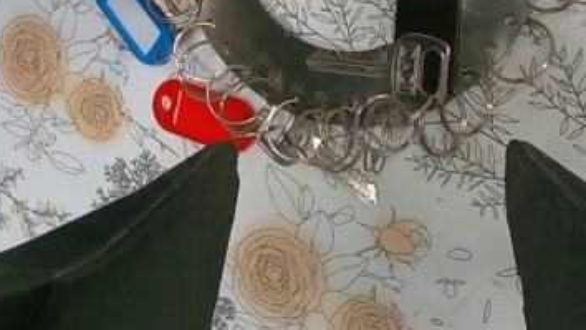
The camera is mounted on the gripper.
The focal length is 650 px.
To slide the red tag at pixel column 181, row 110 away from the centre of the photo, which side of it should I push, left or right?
right
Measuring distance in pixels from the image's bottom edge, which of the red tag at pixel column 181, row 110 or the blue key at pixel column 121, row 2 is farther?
the blue key
